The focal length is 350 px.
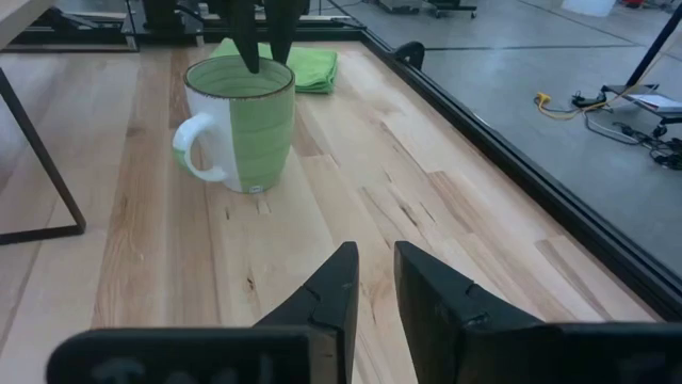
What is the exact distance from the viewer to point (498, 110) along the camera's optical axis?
254.3 centimetres

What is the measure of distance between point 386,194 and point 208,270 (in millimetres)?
180

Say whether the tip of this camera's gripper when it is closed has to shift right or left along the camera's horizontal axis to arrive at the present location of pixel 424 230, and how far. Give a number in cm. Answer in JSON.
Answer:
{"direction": "right", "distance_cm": 6.5}

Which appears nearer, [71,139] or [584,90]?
[71,139]

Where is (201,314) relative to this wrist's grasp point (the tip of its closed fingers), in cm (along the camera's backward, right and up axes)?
(-12.6, -10.6, -6.4)

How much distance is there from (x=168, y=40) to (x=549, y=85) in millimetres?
3257

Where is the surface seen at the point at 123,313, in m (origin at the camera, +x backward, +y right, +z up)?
(-0.230, -0.147, -0.080)

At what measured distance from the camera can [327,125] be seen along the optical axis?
1.451ft

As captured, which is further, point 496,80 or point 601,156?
point 496,80

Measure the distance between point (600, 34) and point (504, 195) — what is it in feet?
17.583

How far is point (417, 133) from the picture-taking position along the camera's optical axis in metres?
0.449

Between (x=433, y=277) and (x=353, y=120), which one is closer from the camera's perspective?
(x=433, y=277)

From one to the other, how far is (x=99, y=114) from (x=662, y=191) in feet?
8.642

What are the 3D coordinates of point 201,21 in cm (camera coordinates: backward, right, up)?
(-62.3, -25.4, 31.1)

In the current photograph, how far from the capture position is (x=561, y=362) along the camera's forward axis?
3.6 cm

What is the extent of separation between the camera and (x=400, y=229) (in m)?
0.315

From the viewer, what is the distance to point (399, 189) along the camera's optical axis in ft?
1.178

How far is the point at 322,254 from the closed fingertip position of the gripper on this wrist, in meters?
0.180

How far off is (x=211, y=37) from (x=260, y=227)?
47.3 cm

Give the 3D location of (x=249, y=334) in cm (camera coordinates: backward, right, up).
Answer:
(-3.5, -0.9, -1.4)

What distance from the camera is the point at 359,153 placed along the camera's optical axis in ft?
1.317

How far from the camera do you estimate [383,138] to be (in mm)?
431

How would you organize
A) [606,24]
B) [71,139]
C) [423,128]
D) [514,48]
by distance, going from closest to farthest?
[71,139]
[423,128]
[514,48]
[606,24]

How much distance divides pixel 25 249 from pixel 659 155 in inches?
120.12

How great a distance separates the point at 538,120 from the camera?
2496mm

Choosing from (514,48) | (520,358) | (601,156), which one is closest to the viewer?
(520,358)

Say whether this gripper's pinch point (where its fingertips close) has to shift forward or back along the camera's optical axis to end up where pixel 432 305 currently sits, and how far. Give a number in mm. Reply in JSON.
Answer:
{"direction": "back", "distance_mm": 38}
